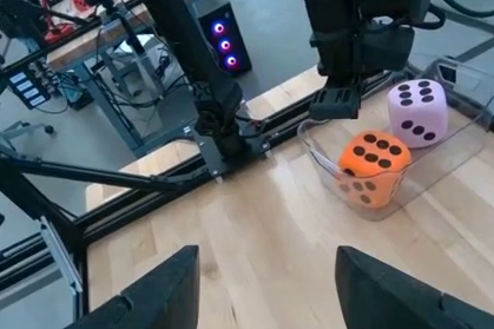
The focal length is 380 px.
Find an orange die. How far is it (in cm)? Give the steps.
Location: (375, 157)
Edge pixels: (352, 203), (389, 133)
Span in the image = sqrt((389 - 352)**2 + (203 - 133)**2) = 79 px
True span ~ 11.2 cm
Depth = focal length * true span / span in the image = 380 * 11.2 / 79 = 53.9 cm
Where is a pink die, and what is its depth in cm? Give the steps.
Location: (417, 106)
Edge pixels: (412, 80), (423, 146)
Span in the image = sqrt((423 - 412)**2 + (146 - 80)**2) = 67 px
True span ~ 10.7 cm
Depth = focal length * true span / span in the image = 380 * 10.7 / 67 = 60.7 cm
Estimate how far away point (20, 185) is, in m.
0.636
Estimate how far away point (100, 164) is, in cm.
241.3
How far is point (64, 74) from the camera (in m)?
1.816
